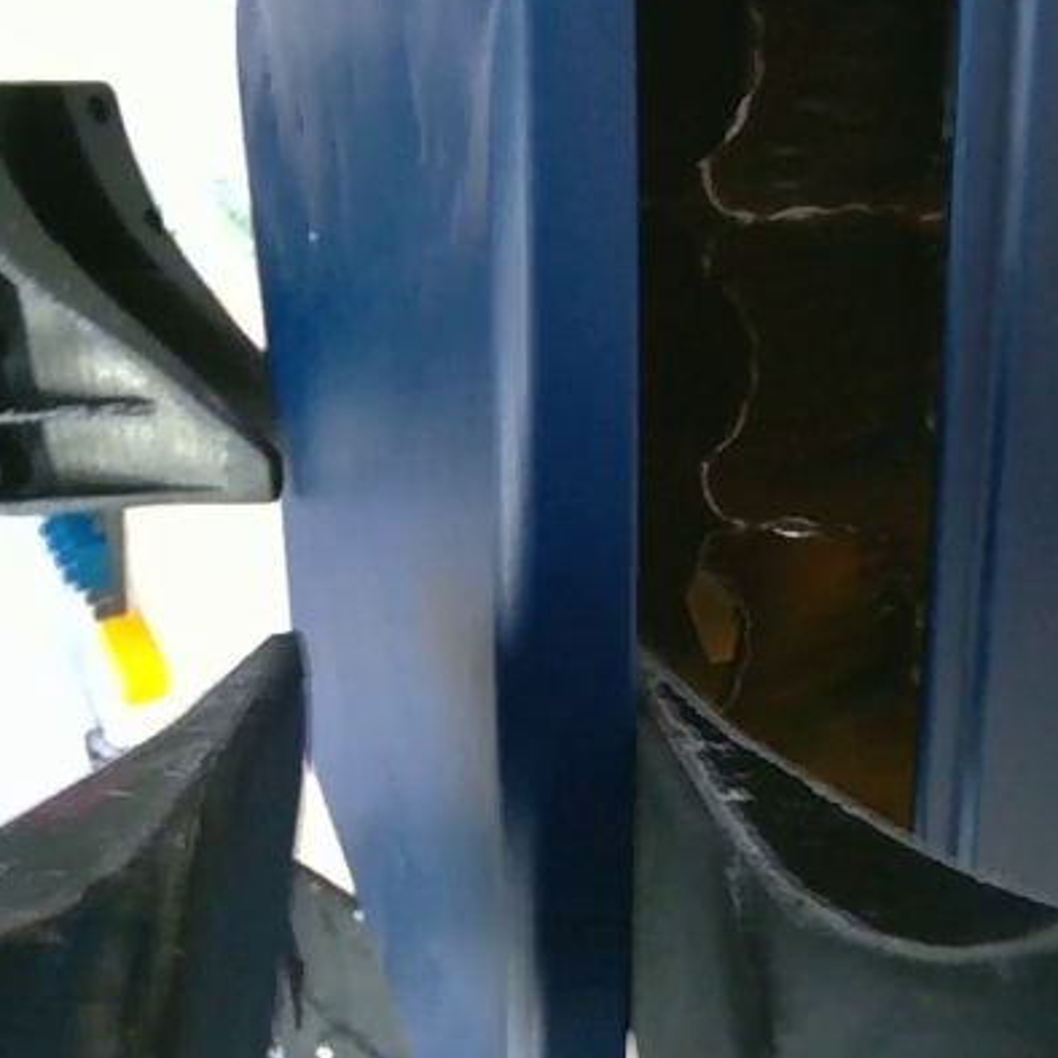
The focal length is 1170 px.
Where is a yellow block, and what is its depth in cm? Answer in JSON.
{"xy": [132, 653], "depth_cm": 67.8}
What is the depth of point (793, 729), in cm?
18.1
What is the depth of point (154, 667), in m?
0.67
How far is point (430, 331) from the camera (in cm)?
12.5
